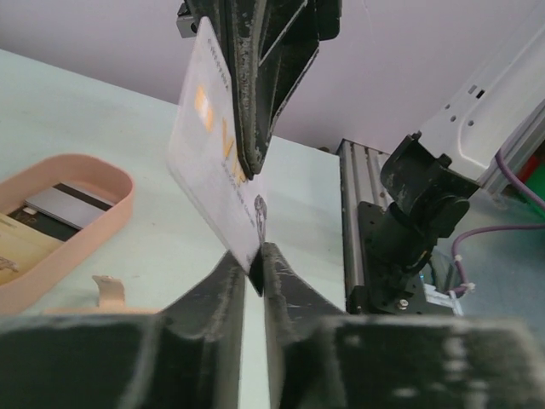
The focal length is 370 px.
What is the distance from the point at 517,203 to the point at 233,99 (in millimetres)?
757

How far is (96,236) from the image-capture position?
0.33 meters

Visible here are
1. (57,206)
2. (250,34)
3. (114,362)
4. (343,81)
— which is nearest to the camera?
(114,362)

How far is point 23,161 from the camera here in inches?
16.39

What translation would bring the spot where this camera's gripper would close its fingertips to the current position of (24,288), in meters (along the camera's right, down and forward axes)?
(-0.178, 0.045, 0.115)

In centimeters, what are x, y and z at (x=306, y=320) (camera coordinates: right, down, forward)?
(0.6, 2.3, 7.1)

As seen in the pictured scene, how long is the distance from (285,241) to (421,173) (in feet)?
0.55

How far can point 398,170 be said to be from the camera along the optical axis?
399 millimetres

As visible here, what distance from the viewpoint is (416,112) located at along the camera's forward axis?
678 millimetres

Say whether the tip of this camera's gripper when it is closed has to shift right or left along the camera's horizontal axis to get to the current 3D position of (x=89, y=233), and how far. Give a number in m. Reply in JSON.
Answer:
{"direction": "left", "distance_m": 0.154}

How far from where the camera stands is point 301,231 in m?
0.46

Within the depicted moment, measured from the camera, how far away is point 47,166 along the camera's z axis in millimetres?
368

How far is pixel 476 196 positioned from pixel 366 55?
1.070 feet

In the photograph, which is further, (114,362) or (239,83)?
(239,83)

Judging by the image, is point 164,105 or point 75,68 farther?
point 75,68

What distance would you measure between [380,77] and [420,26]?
95 millimetres

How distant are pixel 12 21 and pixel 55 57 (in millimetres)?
90

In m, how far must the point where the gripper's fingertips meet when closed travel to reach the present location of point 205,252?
0.25

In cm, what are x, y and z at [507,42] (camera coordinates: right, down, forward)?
(20.7, -14.3, 32.9)

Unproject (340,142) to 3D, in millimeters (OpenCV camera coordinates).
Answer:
(132, -121, 726)

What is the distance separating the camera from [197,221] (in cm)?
42.3

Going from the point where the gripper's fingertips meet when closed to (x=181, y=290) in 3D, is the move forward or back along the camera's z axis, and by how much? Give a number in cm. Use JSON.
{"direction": "forward", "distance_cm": 19.3}

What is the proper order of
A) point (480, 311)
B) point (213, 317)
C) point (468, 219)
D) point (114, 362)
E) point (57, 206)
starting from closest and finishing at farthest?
point (114, 362) < point (213, 317) < point (57, 206) < point (480, 311) < point (468, 219)

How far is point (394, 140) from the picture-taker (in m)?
0.71

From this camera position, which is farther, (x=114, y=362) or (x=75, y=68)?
(x=75, y=68)

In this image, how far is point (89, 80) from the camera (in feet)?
2.04

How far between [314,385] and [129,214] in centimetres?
37.6
